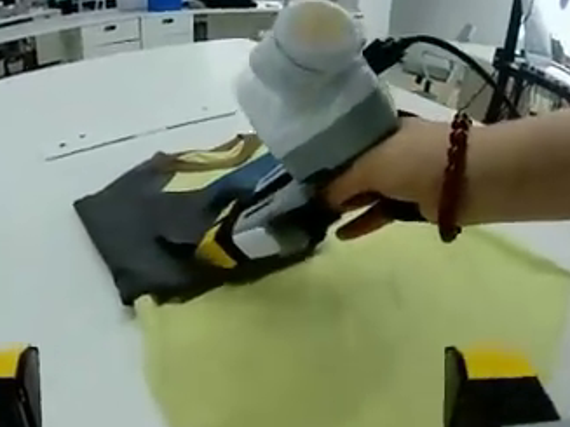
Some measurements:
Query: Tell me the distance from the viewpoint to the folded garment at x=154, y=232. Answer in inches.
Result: approximately 11.6 inches
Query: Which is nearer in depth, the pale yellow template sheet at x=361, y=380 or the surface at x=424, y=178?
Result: the surface at x=424, y=178
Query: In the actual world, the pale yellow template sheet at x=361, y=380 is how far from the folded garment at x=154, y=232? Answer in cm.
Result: approximately 20.0 centimeters
